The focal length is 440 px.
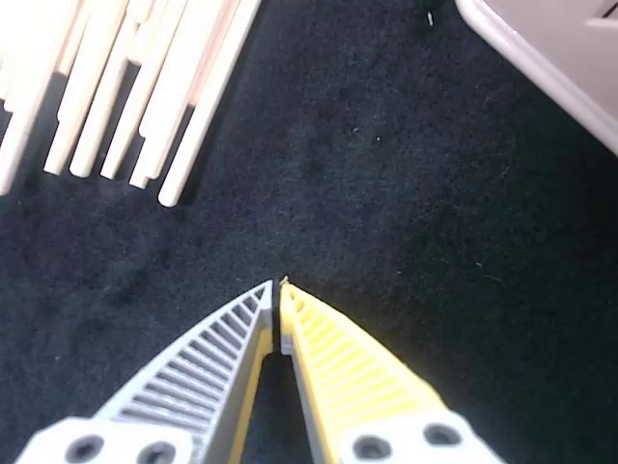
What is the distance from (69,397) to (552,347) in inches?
6.52

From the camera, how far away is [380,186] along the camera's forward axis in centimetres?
14.6

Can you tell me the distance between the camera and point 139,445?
0.071 metres

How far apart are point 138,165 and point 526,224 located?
13.5 cm

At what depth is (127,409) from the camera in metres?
0.084

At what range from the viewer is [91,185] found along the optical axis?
166 mm

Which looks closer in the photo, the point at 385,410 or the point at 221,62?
the point at 385,410

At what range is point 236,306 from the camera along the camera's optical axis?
122mm

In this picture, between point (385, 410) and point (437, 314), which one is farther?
point (437, 314)

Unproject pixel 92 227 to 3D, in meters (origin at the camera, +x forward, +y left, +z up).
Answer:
(0.166, 0.077, 0.000)

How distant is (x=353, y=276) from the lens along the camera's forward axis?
0.146m

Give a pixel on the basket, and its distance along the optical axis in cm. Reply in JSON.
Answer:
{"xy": [551, 48], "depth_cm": 14.1}

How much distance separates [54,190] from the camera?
16.5 centimetres

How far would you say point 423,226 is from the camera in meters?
0.144

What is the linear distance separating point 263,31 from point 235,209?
62mm

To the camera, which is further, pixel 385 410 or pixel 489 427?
pixel 489 427

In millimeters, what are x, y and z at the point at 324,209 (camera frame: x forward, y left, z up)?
(148, -9, 6)

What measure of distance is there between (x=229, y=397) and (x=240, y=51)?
0.115 m
